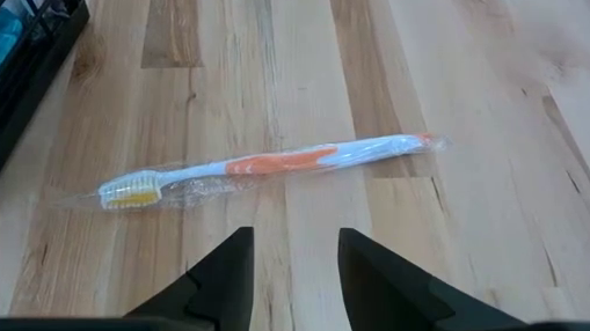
> In the left-right direction, how far is the wrapped orange-handled toothbrush at (272,162) from the fingers?
Left by 0.4 cm
> how far in front of the tool tip is the wrapped orange-handled toothbrush at (272,162), along the approach
Roughly 10.3 cm
